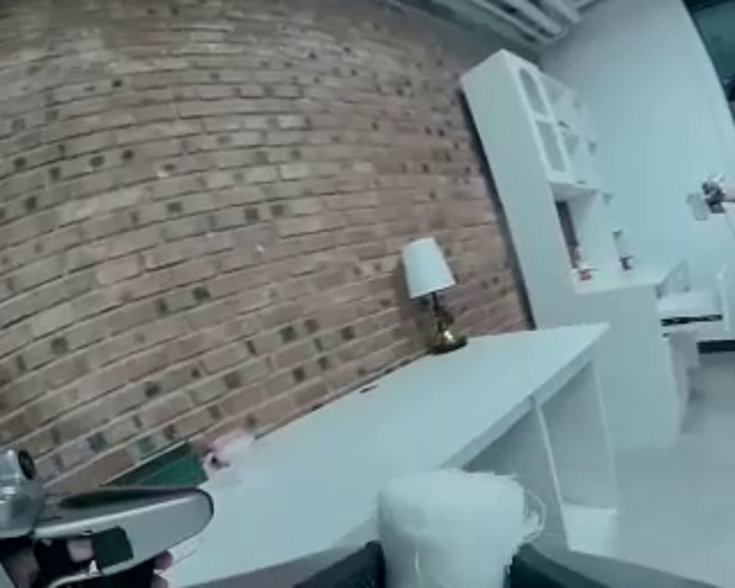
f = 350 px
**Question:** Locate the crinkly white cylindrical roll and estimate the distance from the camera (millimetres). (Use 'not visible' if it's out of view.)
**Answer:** column 453, row 575, 75 mm

